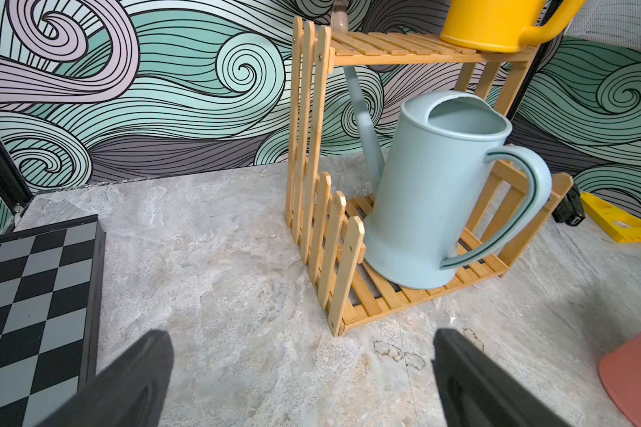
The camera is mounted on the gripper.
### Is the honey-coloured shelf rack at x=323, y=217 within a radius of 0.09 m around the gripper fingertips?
Nope

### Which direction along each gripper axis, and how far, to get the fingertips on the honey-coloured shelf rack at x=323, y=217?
0.026 m to the right; 0.086 m down; 0.207 m forward

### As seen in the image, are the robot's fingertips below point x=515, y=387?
Nope

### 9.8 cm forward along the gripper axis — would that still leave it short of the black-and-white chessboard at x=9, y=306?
Yep

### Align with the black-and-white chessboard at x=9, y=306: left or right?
left

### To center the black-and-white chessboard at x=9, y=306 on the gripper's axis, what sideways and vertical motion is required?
0.315 m to the left; 0.152 m down

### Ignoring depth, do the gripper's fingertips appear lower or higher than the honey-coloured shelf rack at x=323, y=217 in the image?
Lower

